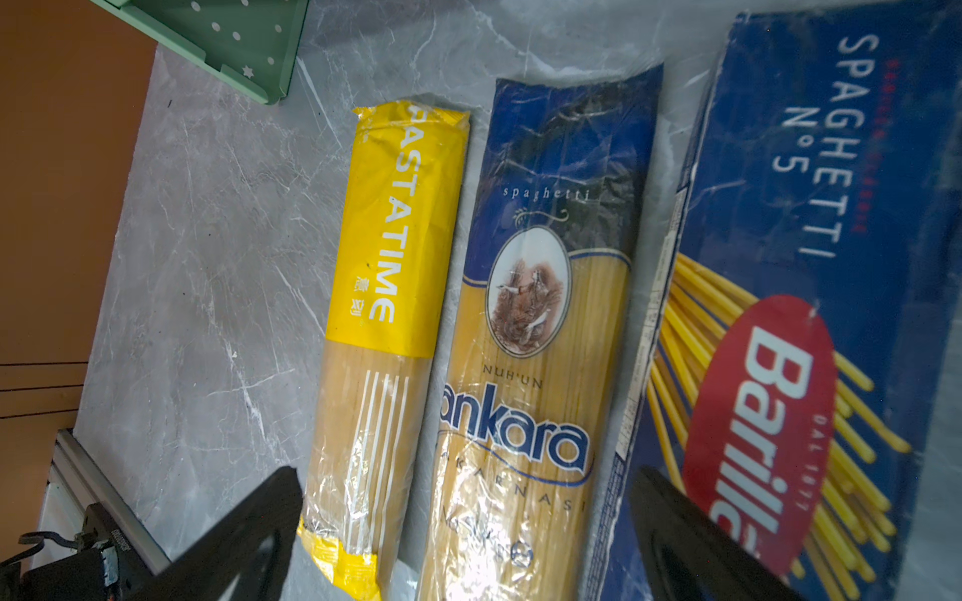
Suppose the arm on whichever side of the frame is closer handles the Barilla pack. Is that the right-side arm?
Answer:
yes
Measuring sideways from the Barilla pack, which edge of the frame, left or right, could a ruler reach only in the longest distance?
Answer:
left
